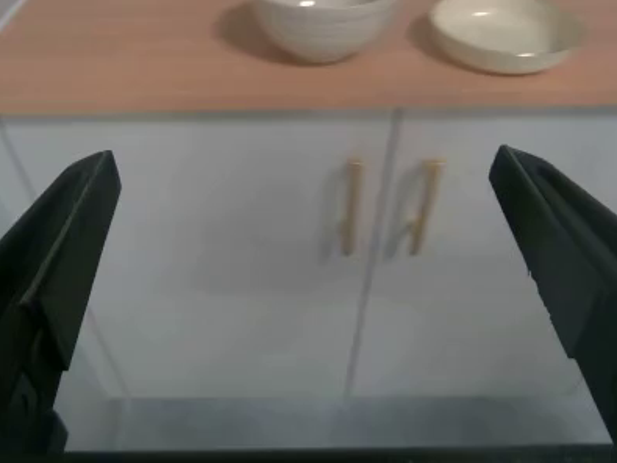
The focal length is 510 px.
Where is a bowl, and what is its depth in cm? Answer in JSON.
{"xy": [506, 32], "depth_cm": 54.7}
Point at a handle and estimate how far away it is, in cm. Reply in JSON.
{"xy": [433, 165], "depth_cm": 51.5}
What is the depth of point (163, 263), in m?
0.637
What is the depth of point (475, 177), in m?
0.531
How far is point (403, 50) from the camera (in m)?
0.524
